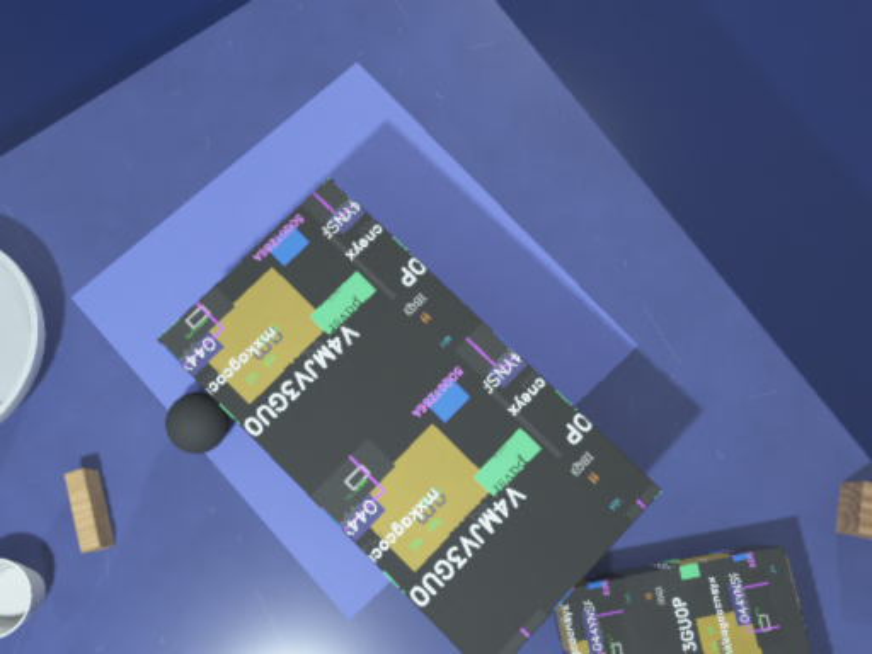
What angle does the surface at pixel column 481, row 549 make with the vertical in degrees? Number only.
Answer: 90
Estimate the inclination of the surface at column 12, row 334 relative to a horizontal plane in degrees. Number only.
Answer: 0
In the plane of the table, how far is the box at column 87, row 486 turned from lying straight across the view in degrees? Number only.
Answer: 73
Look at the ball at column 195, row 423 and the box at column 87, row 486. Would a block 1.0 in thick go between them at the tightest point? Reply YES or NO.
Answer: YES
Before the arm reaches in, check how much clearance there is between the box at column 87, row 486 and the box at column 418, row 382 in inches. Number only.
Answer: 3.7
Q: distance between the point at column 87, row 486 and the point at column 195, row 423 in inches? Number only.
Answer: 3.2
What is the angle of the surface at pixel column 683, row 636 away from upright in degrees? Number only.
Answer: 90
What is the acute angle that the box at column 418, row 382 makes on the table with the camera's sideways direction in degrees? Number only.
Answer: 44
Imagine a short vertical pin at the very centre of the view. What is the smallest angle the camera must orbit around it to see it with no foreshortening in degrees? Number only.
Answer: 78
